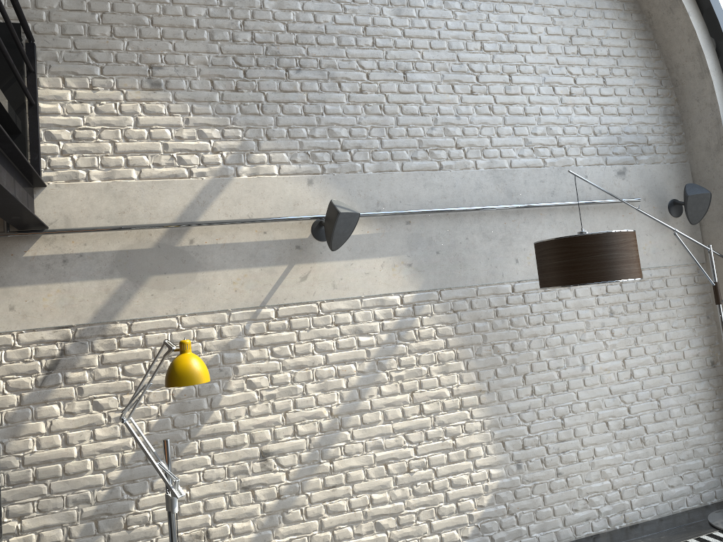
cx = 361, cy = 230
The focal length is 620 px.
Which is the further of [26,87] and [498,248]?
[498,248]

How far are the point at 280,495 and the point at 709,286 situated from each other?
3514 mm

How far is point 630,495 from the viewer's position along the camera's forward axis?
4.29 metres

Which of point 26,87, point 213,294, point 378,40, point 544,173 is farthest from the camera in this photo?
point 544,173

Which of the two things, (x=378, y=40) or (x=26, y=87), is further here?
(x=378, y=40)

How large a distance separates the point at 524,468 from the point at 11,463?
300 centimetres

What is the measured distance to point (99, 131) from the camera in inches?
139

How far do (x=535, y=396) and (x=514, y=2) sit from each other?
111 inches

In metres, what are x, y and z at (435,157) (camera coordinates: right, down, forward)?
(0.50, -0.49, 4.18)

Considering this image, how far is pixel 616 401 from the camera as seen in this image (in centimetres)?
436

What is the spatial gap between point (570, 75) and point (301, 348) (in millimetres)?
2805

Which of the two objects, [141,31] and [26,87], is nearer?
[26,87]

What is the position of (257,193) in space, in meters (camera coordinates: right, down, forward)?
(-0.63, -0.23, 3.76)

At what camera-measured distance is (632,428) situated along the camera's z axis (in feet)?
14.4

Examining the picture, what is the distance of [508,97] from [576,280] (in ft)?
5.37

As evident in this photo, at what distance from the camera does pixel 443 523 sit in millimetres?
3845

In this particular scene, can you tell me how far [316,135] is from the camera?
3933mm

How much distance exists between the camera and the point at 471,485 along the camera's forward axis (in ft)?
13.0

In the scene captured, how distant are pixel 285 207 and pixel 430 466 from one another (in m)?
1.84

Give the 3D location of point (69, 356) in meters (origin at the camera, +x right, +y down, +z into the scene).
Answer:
(-1.55, 0.67, 3.32)

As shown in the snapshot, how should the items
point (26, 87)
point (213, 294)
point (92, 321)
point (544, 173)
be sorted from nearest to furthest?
point (26, 87), point (92, 321), point (213, 294), point (544, 173)

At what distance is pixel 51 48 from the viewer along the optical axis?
3.52 meters

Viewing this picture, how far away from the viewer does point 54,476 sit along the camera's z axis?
3.22 m
